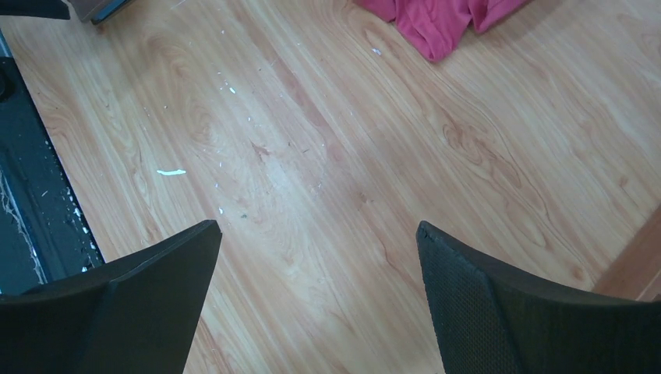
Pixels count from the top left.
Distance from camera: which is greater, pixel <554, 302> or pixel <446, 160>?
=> pixel <446, 160>
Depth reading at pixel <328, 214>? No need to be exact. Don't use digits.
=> thirty-one centimetres
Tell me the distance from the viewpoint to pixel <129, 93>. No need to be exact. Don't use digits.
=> thirty-seven centimetres
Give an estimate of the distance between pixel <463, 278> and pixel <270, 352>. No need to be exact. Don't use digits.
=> twenty-six centimetres
